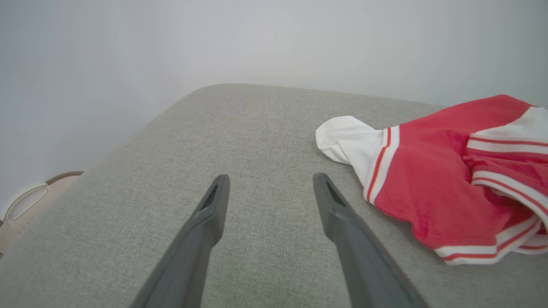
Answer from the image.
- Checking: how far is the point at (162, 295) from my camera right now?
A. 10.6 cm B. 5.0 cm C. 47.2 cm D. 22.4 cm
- B. 5.0 cm
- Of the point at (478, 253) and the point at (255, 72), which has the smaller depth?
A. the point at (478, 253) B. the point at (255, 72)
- A. the point at (478, 253)
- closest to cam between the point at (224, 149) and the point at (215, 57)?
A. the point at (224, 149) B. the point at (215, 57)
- A. the point at (224, 149)
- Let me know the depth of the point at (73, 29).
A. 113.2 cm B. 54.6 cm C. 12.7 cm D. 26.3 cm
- B. 54.6 cm
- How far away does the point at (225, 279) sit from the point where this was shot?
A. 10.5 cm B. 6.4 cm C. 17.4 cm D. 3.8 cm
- C. 17.4 cm
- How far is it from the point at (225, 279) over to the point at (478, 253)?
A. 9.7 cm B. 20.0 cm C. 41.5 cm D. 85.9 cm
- B. 20.0 cm
